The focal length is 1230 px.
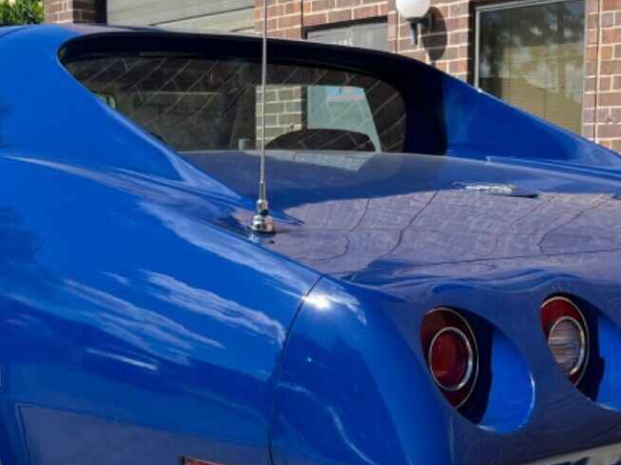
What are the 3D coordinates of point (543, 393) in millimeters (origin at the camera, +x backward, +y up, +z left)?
(-1837, -242, -351)

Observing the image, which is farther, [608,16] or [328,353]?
[608,16]

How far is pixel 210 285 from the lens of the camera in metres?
1.92

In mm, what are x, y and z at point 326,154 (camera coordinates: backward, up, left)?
(-3030, 188, -40)

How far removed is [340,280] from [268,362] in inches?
6.3

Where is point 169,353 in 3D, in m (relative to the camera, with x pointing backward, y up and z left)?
(-1.94, -0.19, 0.22)

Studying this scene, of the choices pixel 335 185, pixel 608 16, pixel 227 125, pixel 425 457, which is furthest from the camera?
pixel 608 16

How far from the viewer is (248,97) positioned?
314 centimetres

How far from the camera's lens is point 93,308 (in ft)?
6.76

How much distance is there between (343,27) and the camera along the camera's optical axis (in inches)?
417

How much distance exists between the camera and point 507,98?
31.3ft

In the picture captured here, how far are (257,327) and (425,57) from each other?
8.13m

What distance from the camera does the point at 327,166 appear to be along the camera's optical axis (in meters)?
2.78

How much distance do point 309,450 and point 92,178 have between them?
743mm

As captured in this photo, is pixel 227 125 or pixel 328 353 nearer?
pixel 328 353

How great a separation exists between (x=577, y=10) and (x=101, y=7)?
658cm

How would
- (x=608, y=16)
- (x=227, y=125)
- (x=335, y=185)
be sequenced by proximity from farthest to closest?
(x=608, y=16) → (x=227, y=125) → (x=335, y=185)

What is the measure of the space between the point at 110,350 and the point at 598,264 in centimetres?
84

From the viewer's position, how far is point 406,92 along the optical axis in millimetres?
3638

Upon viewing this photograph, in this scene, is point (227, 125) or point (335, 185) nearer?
point (335, 185)

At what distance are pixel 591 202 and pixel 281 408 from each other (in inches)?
43.1

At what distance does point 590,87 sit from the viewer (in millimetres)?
8671

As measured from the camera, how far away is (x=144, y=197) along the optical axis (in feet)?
7.02
